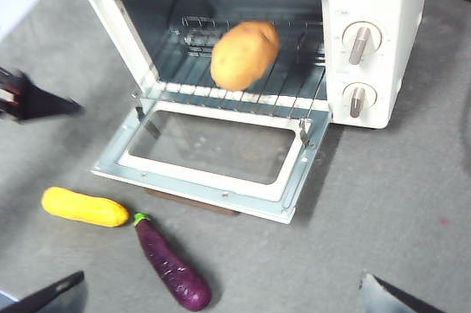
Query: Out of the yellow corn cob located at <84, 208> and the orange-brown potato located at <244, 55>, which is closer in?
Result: orange-brown potato
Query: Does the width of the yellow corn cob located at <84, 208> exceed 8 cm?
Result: no
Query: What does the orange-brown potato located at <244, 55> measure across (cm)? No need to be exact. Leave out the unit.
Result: 6
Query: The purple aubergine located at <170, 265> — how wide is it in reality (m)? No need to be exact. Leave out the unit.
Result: 0.03
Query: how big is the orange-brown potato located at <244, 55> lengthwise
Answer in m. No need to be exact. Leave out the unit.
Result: 0.09
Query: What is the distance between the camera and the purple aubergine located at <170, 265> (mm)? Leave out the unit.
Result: 440
